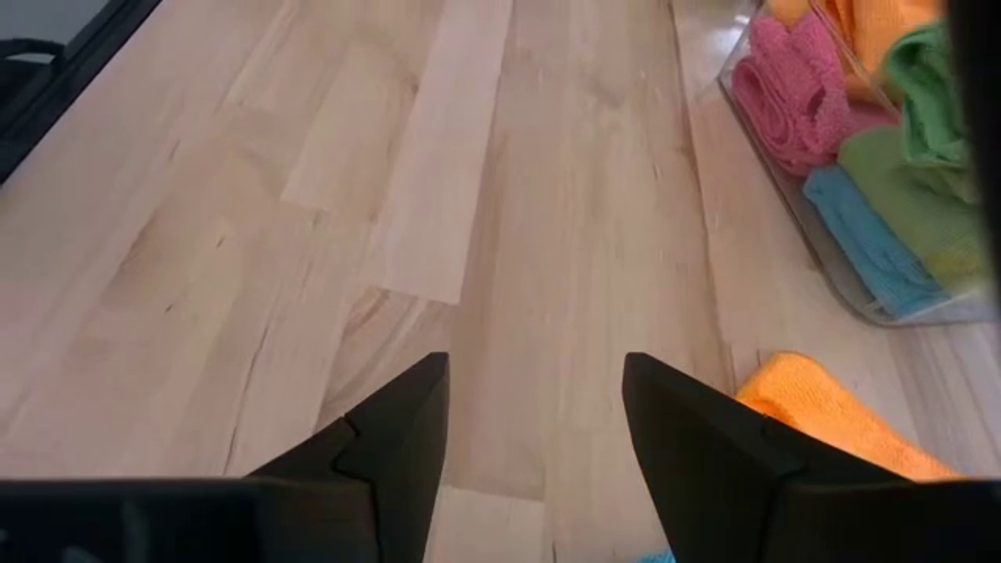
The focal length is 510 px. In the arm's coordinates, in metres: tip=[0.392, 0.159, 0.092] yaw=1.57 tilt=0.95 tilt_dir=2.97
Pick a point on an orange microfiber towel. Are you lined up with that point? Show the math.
Orange microfiber towel: pixel (790, 391)
Going straight down, the gripper lands at: (459, 478)
Gap right in the image ≈ 0.158 m
Gap up in the image ≈ 0.046 m
Image right, in the arm's axes = (cos(yaw), sin(yaw)) = (cos(1.57), sin(1.57)) = (0.001, 1.000)
Image up, in the arm's axes = (-sin(yaw), cos(yaw)) = (-1.000, 0.001)
Move = gap right × image right + gap up × image up = 0.158 × (0.001, 1.000) + 0.046 × (-1.000, 0.001) = (-0.046, 0.158) m
Target = tip + move = (0.392, 0.159) + (-0.046, 0.158) = (0.346, 0.317) m
Length of the move = √((-0.046)² + 0.158²) = 0.165 m
Lined up (within 0.02 m)? 0.165 ≥ 0.02, so no
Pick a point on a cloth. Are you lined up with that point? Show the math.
Cloth: pixel (904, 290)
Going straight down, the gripper lands at: (459, 478)
Gap right in the image ≈ 0.254 m
Gap up in the image ≈ 0.114 m
Image right, in the arm's axes = (cos(yaw), sin(yaw)) = (cos(1.57), sin(1.57)) = (0.001, 1.000)
Image up, in the arm's axes = (-sin(yaw), cos(yaw)) = (-1.000, 0.001)
Move = gap right × image right + gap up × image up = 0.254 × (0.001, 1.000) + 0.114 × (-1.000, 0.001) = (-0.114, 0.254) m
Target = tip + move = (0.392, 0.159) + (-0.114, 0.254) = (0.278, 0.413) m
Length of the move = √((-0.114)² + 0.254²) = 0.278 m
Lined up (within 0.02 m)? 0.278 ≥ 0.02, so no
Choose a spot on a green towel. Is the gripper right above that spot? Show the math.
Green towel: pixel (932, 221)
Going straight down, the gripper lands at: (459, 478)
Gap right in the image ≈ 0.244 m
Gap up in the image ≈ 0.135 m
Image right, in the arm's axes = (cos(yaw), sin(yaw)) = (cos(1.57), sin(1.57)) = (0.001, 1.000)
Image up, in the arm's axes = (-sin(yaw), cos(yaw)) = (-1.000, 0.001)
Move = gap right × image right + gap up × image up = 0.244 × (0.001, 1.000) + 0.135 × (-1.000, 0.001) = (-0.135, 0.244) m
Target = tip + move = (0.392, 0.159) + (-0.135, 0.244) = (0.257, 0.403) m
Length of the move = √((-0.135)² + 0.244²) = 0.279 m
Lined up (within 0.02 m)? 0.279 ≥ 0.02, so no
